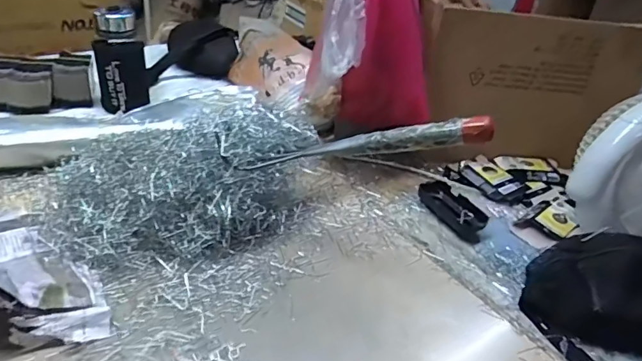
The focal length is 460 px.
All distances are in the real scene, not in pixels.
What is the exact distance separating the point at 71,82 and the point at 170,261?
46.4cm

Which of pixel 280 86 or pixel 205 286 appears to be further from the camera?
pixel 280 86

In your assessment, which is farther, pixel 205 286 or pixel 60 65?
pixel 60 65

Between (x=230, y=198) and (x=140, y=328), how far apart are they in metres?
0.167

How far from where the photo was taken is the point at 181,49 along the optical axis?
3.278 ft

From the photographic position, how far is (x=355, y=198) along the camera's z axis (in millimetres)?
688

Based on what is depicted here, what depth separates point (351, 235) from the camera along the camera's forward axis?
0.612 metres

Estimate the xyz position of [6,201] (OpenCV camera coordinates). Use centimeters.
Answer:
(-40.5, 2.8, 61.0)

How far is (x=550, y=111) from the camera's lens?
31.46 inches

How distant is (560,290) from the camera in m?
0.502

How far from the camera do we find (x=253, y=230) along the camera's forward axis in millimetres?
564

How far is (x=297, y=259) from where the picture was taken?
1.858 ft

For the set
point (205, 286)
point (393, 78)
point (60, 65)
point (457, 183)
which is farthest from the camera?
point (60, 65)

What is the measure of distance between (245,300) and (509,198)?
1.453ft

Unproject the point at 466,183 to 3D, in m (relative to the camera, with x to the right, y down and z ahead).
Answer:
(0.234, 0.005, 0.742)

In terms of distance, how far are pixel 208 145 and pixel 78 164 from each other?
0.509 ft

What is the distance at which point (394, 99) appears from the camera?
2.262ft

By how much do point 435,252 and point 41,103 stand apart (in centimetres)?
70.3

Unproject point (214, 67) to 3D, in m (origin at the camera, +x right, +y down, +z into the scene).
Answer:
(-0.235, -0.249, 1.034)

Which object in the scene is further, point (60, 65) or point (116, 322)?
point (60, 65)

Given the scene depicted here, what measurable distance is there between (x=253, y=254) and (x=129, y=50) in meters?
0.466

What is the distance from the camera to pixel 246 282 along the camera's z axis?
1.723ft

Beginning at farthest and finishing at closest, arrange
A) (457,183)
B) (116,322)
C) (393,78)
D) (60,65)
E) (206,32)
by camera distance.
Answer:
(206,32) → (60,65) → (457,183) → (393,78) → (116,322)
